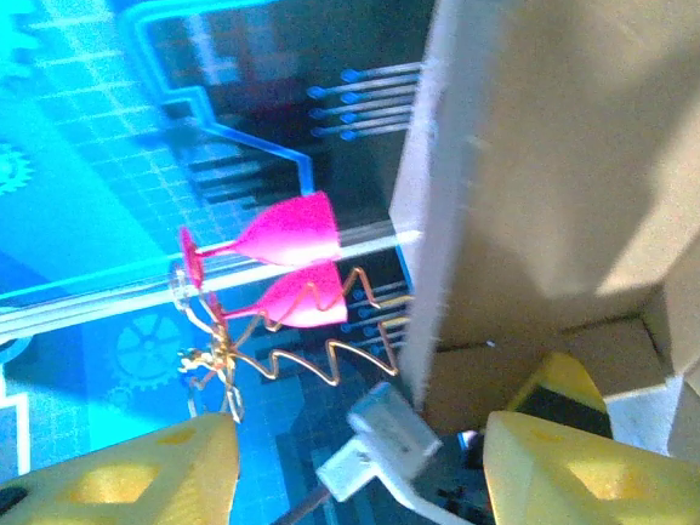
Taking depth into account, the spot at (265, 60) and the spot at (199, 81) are 71 millimetres apart.
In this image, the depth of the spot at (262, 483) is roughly 789 millimetres.
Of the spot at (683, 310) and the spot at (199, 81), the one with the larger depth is the spot at (199, 81).
